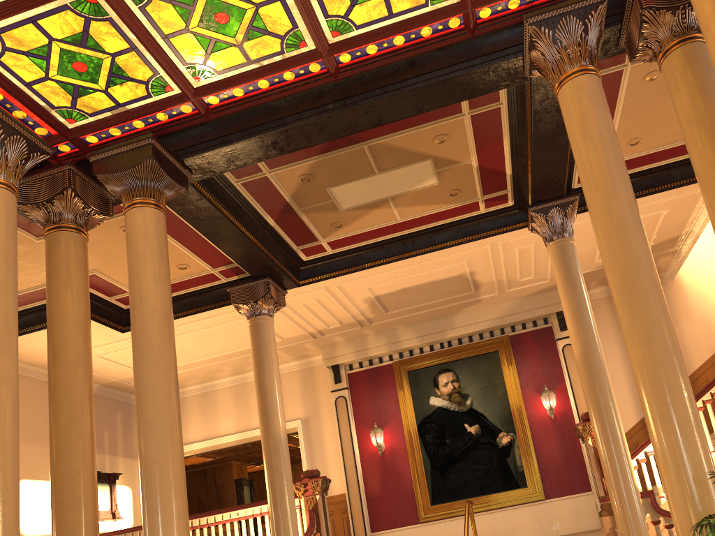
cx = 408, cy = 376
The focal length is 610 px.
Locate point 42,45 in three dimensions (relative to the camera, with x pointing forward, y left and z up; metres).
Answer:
(4.65, 2.82, 2.54)

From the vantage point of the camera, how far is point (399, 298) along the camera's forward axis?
1132cm

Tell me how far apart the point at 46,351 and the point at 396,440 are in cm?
677

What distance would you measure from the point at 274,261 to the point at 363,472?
19.5 ft

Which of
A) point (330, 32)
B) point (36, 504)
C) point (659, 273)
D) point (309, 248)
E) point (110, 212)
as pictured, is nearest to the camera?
point (330, 32)

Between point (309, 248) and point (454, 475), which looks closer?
point (309, 248)

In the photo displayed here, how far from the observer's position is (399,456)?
12716 millimetres

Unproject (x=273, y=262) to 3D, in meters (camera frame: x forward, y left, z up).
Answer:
(8.15, 1.79, 1.52)

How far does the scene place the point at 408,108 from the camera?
5.67 m

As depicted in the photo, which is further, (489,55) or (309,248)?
(309,248)

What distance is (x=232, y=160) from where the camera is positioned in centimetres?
594

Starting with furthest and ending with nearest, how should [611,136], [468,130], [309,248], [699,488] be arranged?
[309,248] → [468,130] → [611,136] → [699,488]

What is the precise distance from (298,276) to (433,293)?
3223 millimetres

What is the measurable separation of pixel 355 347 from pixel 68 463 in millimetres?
8272

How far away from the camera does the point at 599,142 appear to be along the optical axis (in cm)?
465

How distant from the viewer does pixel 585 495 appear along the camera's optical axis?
11.8m

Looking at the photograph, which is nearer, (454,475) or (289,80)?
(289,80)

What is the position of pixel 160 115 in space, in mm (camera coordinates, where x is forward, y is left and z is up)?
(5578, 2279, 2396)

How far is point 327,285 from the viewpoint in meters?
10.2

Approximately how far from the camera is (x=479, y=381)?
499 inches

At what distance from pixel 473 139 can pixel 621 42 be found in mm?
1910

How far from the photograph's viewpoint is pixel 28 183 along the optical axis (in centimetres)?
558

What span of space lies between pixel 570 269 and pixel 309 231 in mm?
3462
